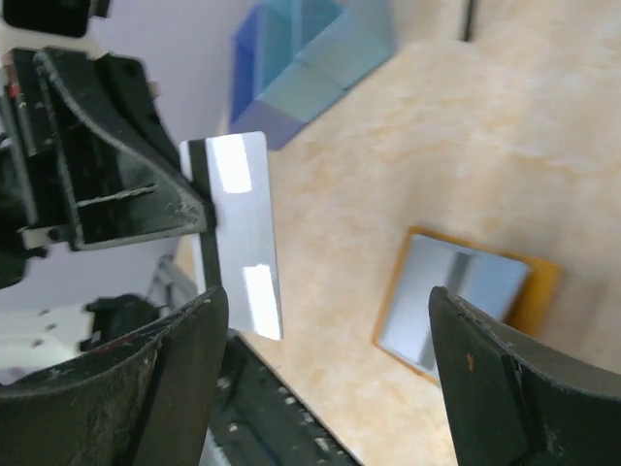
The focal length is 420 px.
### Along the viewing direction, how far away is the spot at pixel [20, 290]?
0.722 meters.

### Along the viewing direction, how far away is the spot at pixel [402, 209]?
0.359 meters.

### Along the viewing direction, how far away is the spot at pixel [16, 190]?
0.261 meters.

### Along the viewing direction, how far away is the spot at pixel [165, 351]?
0.095 meters.

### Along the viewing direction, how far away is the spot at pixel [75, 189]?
0.213 meters.

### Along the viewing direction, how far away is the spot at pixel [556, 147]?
0.262 meters.

